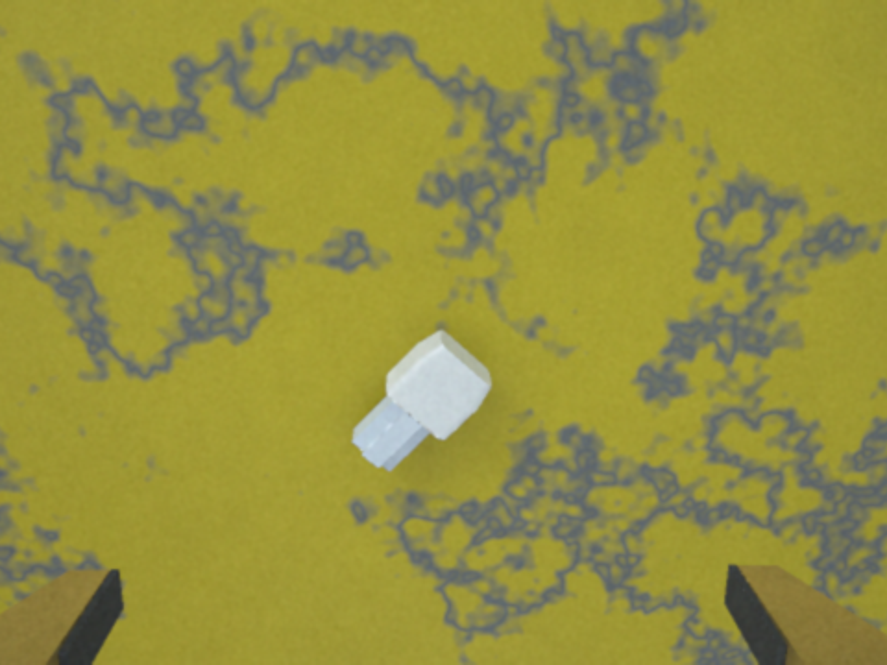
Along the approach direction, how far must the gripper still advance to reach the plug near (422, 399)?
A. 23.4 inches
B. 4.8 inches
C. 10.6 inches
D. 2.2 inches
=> D. 2.2 inches
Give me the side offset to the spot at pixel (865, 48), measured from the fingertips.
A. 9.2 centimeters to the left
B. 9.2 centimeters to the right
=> B. 9.2 centimeters to the right
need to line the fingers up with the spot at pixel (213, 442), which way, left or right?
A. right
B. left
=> B. left
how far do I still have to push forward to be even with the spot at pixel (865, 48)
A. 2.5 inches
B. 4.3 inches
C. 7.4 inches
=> A. 2.5 inches
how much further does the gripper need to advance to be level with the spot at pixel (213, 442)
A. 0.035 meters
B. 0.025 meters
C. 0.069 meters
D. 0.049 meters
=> C. 0.069 meters
